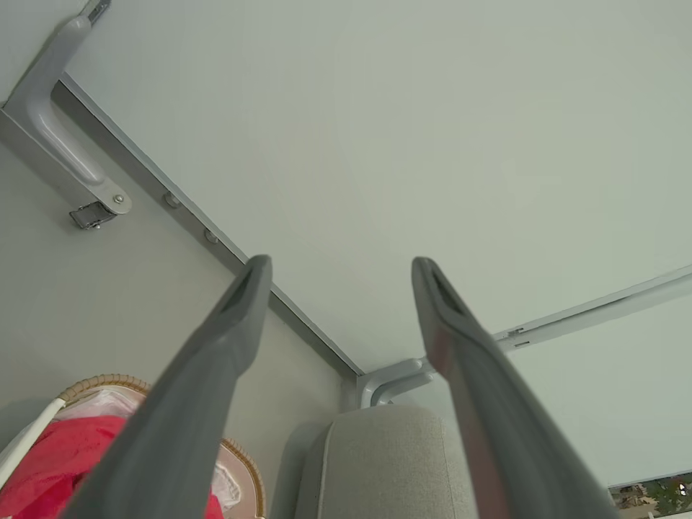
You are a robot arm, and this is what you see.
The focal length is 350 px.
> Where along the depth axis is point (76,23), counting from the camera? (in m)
Point (76,23) sits about 0.36m away.
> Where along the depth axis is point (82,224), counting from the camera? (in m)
Point (82,224) sits about 0.48m away.
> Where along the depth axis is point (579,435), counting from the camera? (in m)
Point (579,435) sits about 1.09m away.
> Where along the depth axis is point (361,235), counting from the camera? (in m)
Point (361,235) sits about 0.68m away.
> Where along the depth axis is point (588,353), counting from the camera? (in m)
Point (588,353) sits about 0.86m away.
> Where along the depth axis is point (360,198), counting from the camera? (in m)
Point (360,198) sits about 0.63m away.
